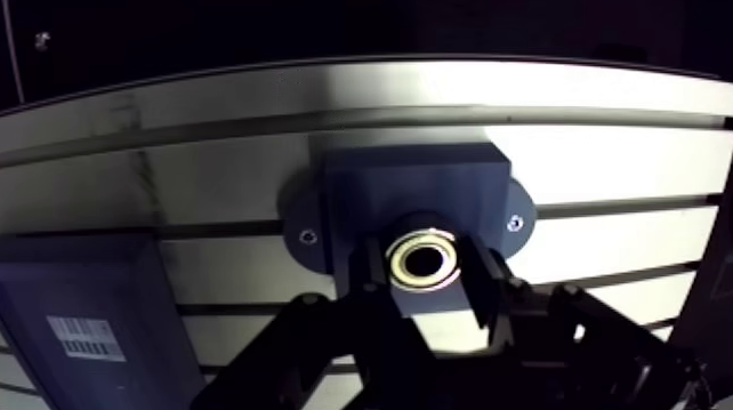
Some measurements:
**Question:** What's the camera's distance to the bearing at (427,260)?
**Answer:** roughly 18.2 cm

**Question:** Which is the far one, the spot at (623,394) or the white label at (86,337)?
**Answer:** the white label at (86,337)

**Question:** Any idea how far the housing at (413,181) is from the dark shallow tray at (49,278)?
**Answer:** roughly 18.6 cm

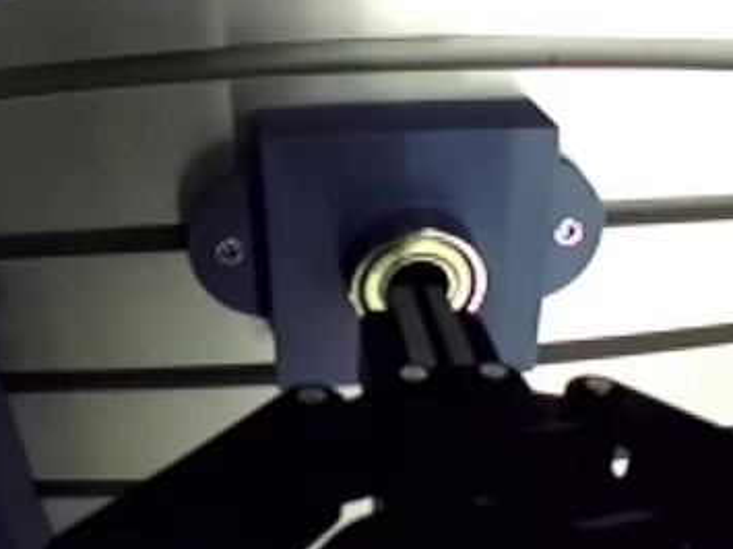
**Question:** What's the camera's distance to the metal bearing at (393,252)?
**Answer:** roughly 19.4 cm

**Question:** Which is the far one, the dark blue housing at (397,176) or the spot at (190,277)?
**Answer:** the spot at (190,277)

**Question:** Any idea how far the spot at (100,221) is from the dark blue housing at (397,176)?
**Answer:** roughly 8.7 cm

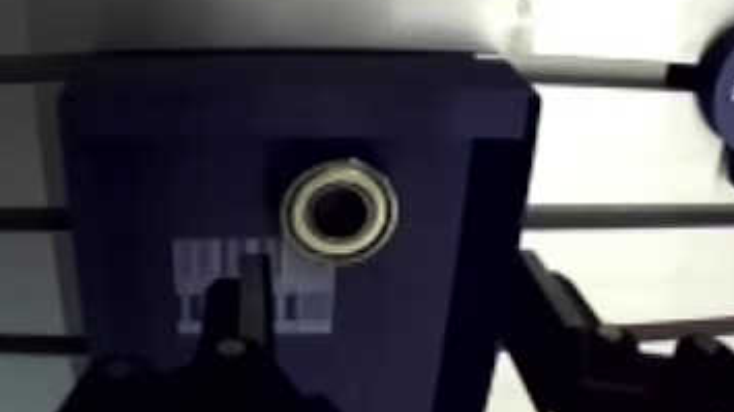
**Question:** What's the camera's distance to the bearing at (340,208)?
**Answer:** roughly 23.5 cm

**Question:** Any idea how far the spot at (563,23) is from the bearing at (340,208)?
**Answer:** roughly 8.7 cm

